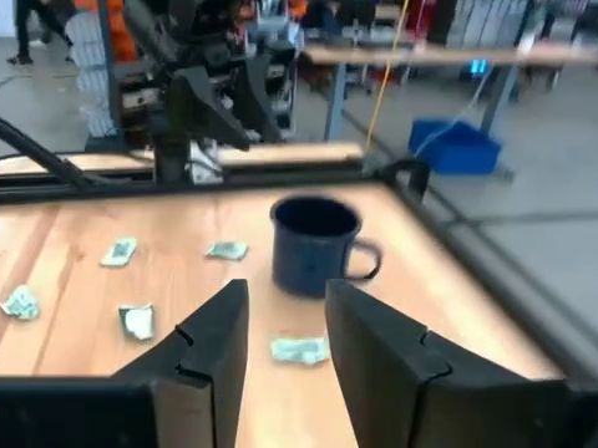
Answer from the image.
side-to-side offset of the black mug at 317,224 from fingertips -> Should be 0.076 meters right.
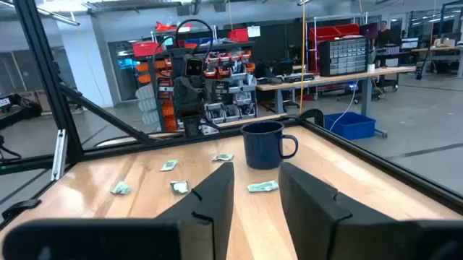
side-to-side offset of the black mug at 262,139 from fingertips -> Should be 0.054 meters right.
